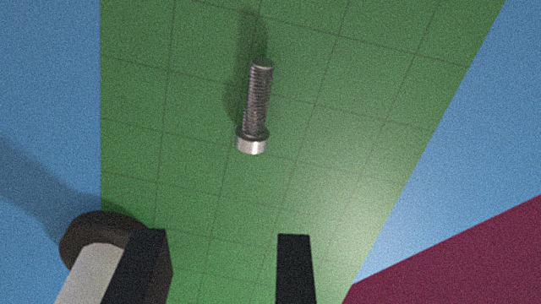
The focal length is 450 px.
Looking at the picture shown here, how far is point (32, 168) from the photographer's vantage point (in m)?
0.37

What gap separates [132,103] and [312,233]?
0.614 feet

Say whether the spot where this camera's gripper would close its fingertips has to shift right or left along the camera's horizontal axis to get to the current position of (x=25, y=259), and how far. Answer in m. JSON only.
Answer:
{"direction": "left", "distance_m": 0.227}

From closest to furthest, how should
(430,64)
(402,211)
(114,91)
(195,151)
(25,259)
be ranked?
1. (430,64)
2. (114,91)
3. (195,151)
4. (402,211)
5. (25,259)

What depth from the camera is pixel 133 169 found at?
361 mm

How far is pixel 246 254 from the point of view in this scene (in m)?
0.41

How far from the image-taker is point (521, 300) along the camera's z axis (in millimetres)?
1484

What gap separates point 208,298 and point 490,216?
280 millimetres

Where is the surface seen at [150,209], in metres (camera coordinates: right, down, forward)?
(-0.105, 0.050, 0.387)

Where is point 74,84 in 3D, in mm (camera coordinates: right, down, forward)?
(-141, -49, 318)

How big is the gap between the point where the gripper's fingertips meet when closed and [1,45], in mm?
258

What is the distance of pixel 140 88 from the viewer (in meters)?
0.32

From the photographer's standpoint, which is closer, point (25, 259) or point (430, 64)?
point (430, 64)

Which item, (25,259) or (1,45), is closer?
(1,45)

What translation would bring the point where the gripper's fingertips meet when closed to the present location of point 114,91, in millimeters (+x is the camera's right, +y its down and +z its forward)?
(-97, -76, 179)

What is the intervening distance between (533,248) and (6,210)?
1.41 meters

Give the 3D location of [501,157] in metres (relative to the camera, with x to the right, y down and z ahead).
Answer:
(0.173, 0.004, 0.334)

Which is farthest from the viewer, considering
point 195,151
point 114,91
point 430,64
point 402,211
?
point 402,211

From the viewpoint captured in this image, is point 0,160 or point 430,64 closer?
point 430,64

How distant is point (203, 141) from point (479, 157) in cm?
20.9

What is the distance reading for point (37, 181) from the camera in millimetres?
377

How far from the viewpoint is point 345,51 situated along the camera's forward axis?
0.29 metres

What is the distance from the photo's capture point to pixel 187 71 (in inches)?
12.05

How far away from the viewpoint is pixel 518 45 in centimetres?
28.2

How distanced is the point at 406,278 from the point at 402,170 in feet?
4.01

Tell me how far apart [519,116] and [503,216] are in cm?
109.0
